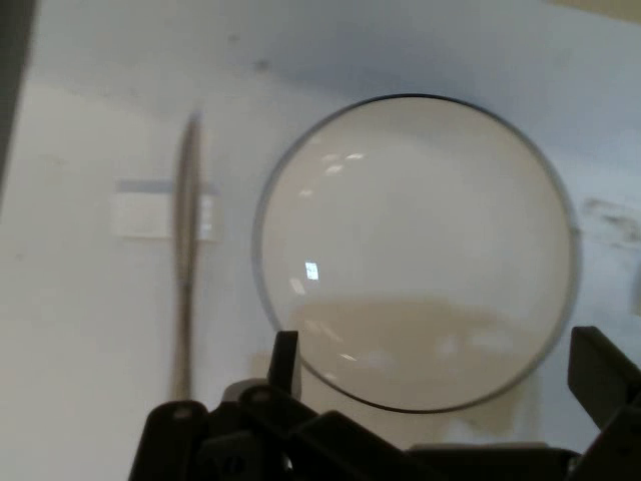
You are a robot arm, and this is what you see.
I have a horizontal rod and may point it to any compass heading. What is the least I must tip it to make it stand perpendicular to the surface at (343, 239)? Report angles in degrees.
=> approx. 87 degrees
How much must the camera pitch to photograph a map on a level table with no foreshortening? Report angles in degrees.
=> approx. 15 degrees
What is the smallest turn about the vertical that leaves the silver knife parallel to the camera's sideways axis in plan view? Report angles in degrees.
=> approx. 90 degrees
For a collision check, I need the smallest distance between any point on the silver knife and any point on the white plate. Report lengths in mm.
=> approx. 41 millimeters
